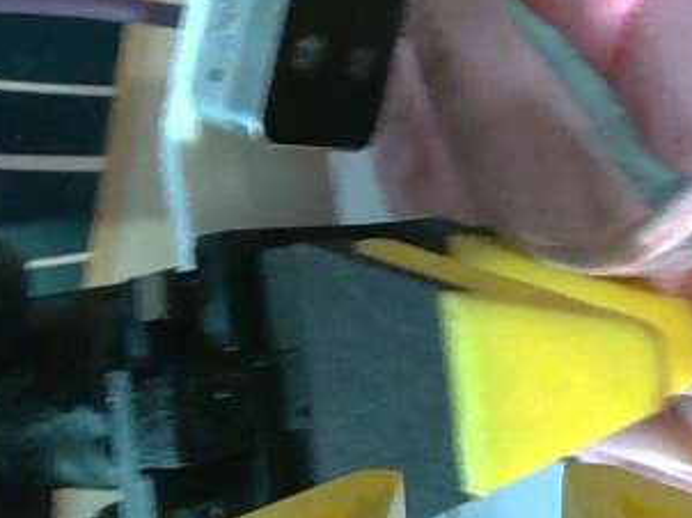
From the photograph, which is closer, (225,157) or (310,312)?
(310,312)

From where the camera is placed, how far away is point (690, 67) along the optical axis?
0.553 feet

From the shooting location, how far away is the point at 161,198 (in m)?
0.716

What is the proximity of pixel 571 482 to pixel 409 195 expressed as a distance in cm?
17.8

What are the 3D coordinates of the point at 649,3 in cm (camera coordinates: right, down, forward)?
(6.3, -5.3, 17.9)

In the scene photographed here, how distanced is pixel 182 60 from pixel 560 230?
0.093 metres

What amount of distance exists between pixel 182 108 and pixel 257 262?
0.141 feet

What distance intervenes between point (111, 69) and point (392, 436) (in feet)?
1.888

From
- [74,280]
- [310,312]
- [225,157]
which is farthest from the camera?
[74,280]

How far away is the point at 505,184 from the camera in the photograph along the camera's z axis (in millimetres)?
220

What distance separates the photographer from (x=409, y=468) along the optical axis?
0.521ft

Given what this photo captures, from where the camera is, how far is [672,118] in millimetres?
172

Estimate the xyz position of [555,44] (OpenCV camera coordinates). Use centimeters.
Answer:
(4.8, -4.9, 20.0)

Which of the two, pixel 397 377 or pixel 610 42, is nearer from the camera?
pixel 397 377

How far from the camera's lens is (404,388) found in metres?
0.158

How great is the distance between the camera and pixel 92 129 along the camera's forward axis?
0.688 meters

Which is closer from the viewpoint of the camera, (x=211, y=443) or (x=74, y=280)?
(x=211, y=443)

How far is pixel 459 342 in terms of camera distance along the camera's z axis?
149 mm

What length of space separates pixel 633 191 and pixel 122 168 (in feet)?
1.882

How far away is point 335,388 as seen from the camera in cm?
17.0

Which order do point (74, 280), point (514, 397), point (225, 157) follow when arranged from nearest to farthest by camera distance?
point (514, 397)
point (225, 157)
point (74, 280)

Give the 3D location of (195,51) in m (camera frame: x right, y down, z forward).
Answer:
(-0.033, -0.046, 0.203)

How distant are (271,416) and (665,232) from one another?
86 millimetres
